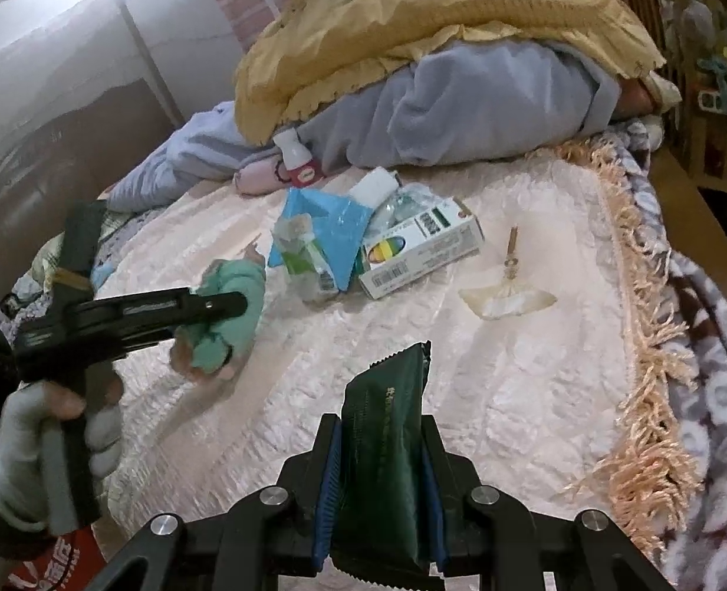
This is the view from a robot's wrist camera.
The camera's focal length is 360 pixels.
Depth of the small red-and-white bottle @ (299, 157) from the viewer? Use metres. 0.568
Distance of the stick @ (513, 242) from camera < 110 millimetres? No.
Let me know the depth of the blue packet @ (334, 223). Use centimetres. 31.5
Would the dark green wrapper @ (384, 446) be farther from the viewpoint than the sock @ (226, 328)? No.
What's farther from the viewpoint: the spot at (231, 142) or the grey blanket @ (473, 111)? spot at (231, 142)
